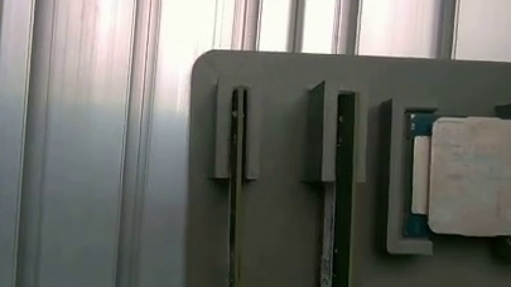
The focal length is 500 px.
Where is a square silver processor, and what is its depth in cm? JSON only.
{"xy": [485, 173], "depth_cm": 18.0}
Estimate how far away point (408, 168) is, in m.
0.18
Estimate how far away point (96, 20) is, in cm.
19.5
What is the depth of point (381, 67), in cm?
19.2
